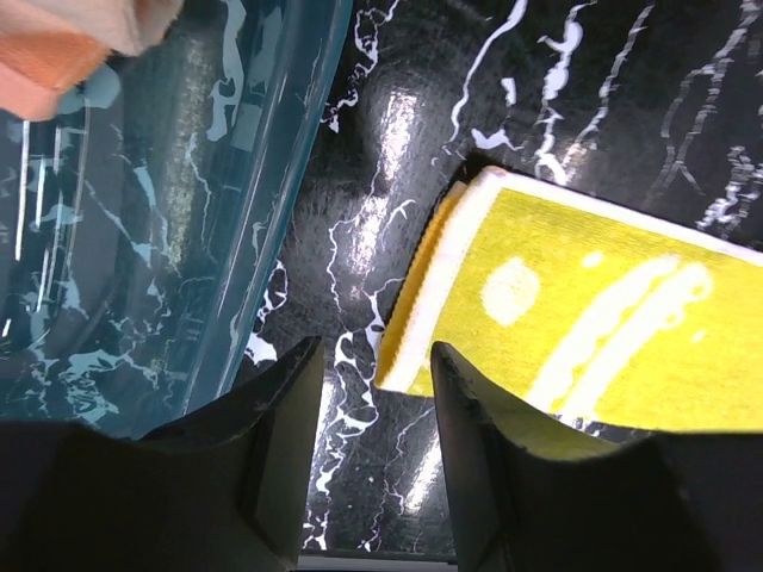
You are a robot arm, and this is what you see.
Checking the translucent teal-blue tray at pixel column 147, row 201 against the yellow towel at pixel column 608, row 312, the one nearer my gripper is the translucent teal-blue tray.
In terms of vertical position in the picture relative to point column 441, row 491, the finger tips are further up.
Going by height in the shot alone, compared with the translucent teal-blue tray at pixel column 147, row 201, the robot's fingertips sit lower.
